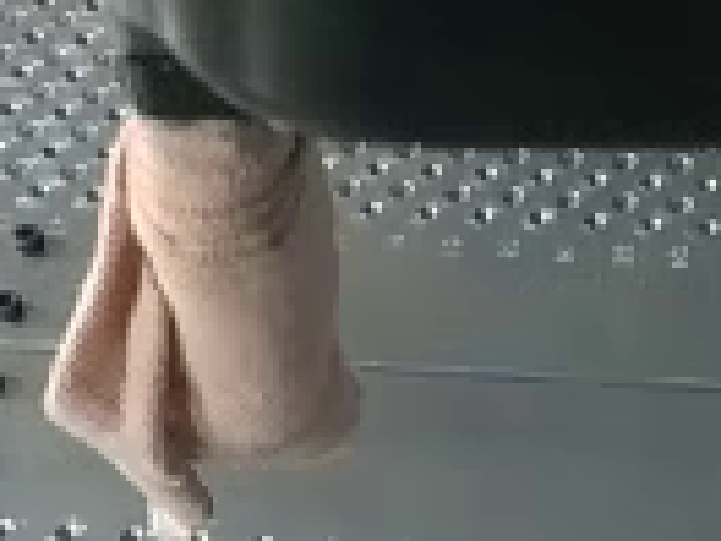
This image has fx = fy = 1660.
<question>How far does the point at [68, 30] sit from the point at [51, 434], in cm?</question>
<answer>The distance is about 19.4 cm.</answer>
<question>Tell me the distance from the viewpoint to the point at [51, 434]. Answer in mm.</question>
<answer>Somewhere near 534 mm.</answer>
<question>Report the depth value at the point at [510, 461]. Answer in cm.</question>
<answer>The camera is 52.2 cm from the point at [510, 461].</answer>
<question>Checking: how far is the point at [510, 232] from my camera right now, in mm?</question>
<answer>About 583 mm.</answer>
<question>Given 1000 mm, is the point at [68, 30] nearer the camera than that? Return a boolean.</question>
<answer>True</answer>
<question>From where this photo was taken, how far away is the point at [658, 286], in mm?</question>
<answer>Somewhere near 564 mm.</answer>
